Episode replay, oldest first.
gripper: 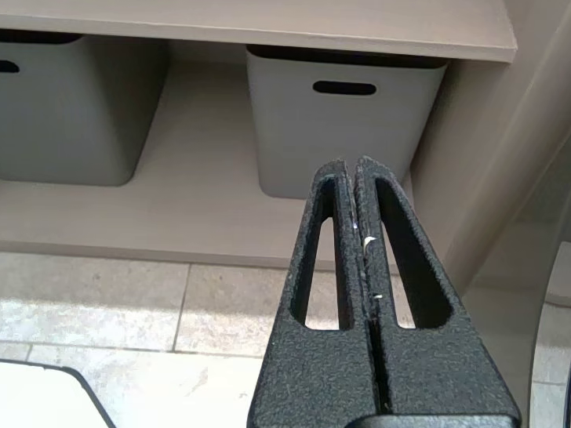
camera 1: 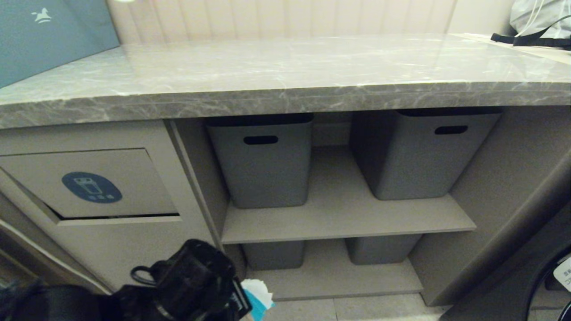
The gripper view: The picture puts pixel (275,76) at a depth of 65.5 cm.
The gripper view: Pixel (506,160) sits 54.2 cm from the camera.
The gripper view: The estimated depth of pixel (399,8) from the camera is 52.1 cm.
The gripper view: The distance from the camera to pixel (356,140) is 75.4 cm.
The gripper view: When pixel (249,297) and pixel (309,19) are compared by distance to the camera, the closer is pixel (309,19).
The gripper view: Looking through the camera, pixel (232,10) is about 50.7 cm away.
